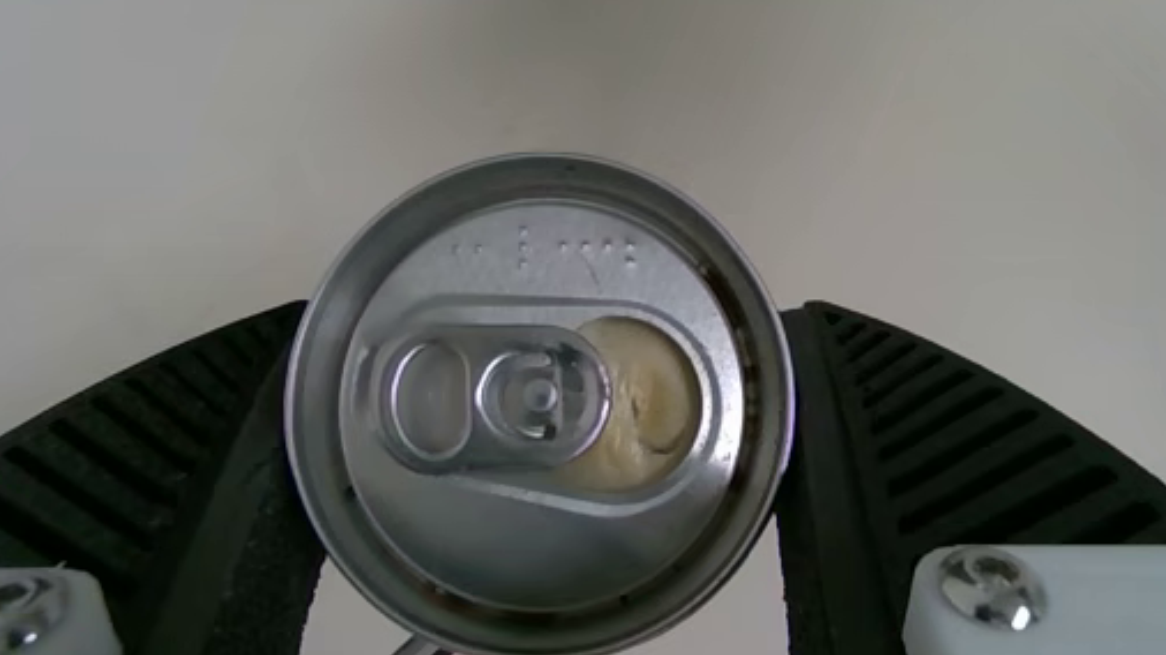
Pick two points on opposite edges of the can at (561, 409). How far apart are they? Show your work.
Physical size: about 5.6 cm
Edges: (286, 409), (791, 409)
Size in the image = 791 - 286 = 505 px
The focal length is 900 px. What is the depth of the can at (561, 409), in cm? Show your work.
Depth = focal length * physical size / size in the image = 900 * 5.6 / 505 = 10.0 cm
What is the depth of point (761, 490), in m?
0.099
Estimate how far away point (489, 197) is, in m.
0.106
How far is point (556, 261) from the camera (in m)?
0.105
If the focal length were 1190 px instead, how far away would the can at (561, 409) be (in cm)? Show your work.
Depth = focal length * physical size / size in the image = 1190 * 5.6 / 505 = 13.2 cm
